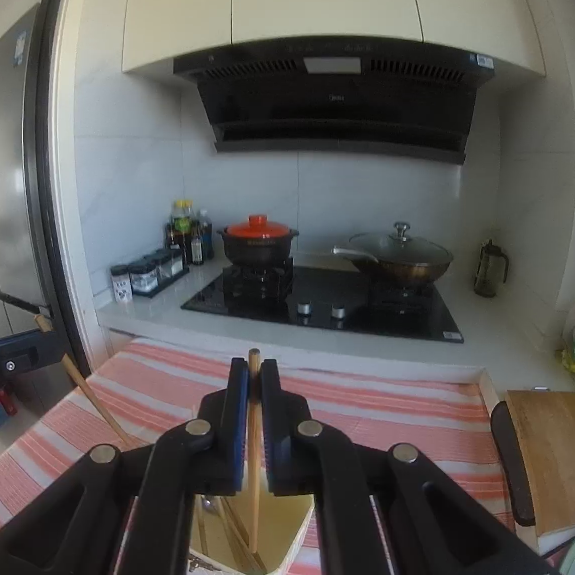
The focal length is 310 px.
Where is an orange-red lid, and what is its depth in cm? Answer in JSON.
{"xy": [258, 228], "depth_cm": 88.5}
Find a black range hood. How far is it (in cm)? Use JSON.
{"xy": [358, 94], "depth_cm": 75.6}
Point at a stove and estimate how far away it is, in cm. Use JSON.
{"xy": [358, 301], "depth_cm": 84.7}
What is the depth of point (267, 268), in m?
0.921
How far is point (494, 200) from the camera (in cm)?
84.4
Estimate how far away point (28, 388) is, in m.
1.190
